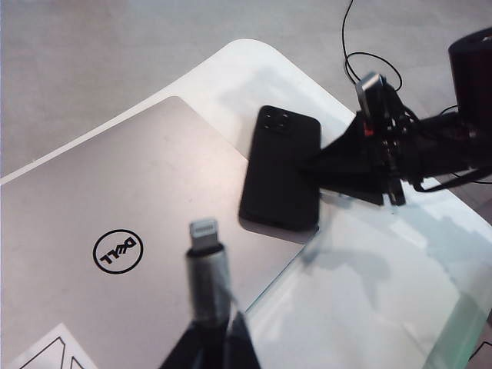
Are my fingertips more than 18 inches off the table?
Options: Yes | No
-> No
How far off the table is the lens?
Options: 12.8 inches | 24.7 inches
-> 12.8 inches
